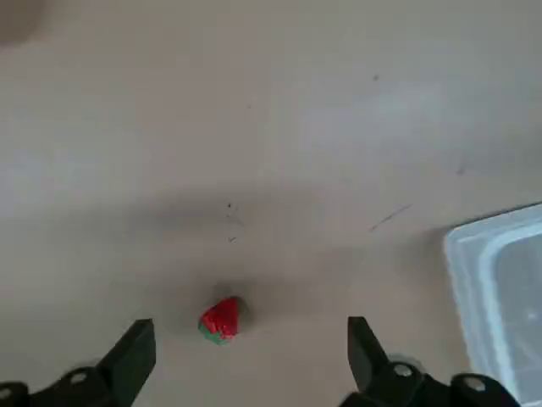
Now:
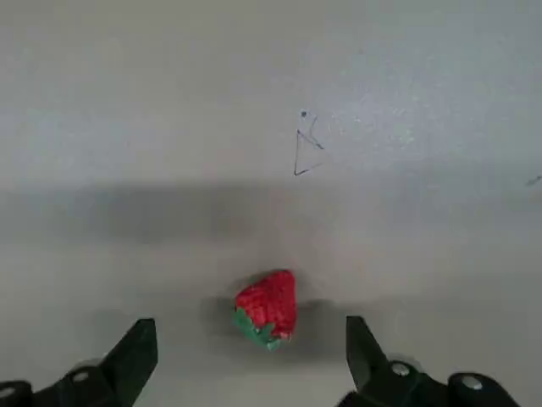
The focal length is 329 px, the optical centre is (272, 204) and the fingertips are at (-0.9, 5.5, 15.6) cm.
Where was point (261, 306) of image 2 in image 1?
[214, 321]
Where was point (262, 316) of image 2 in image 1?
[215, 327]
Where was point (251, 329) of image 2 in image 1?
[209, 334]
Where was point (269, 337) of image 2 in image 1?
[220, 339]
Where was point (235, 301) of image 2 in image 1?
[199, 319]
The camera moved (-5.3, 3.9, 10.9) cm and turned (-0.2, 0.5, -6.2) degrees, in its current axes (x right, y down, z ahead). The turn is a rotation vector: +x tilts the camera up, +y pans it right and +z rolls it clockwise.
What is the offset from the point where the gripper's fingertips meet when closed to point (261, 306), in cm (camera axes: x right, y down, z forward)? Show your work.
In image 1: (214, 321)
Lens distortion: small
Without the rotation = (214, 321) rotated by (0.2, -0.5, 6.2) degrees = (199, 313)
Disparity in x = 199 - 261 = -62 px
Pixels from centre = 199 - 272 = -73 px
Depth = (focal length * move right - pixels from centre * move ahead) / disparity = (329 * (-5.3) - (-73) * 10.9) / (-62) = (-1743.7 - (-795.7)) / (-62) = -948 / (-62) = 15.3 cm
Right of the camera = (x - centre x) * depth / focal length = (261 - 272) * 15.3 / 329 = -0.5 cm
Down from the camera = (y - centre y) * depth / focal length = (306 - 204) * 15.3 / 329 = 4.7 cm
From the fingertips = (right, down, depth) - fingertips = (-0.5, 4.7, 15.3) - (-0.9, 5.5, 15.6) = (0.4, -0.8, -0.3) cm
Between the fingers? yes
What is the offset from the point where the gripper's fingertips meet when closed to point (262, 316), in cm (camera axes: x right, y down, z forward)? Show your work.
In image 1: (215, 327)
Lens distortion: small
Without the rotation = (215, 327) rotated by (0.2, -0.5, 6.2) degrees = (199, 319)
Disparity in x = 199 - 262 = -63 px
Pixels from centre = 199 - 272 = -73 px
Depth = (focal length * move right - pixels from centre * move ahead) / disparity = (329 * (-5.3) - (-73) * 10.9) / (-63) = (-1743.7 - (-795.7)) / (-63) = -948 / (-63) = 15.0 cm
Right of the camera = (x - centre x) * depth / focal length = (262 - 272) * 15.0 / 329 = -0.5 cm
Down from the camera = (y - centre y) * depth / focal length = (316 - 204) * 15.0 / 329 = 5.1 cm
From the fingertips = (right, down, depth) - fingertips = (-0.5, 5.1, 15.0) - (-0.9, 5.5, 15.6) = (0.4, -0.4, -0.6) cm
Between the fingers? yes
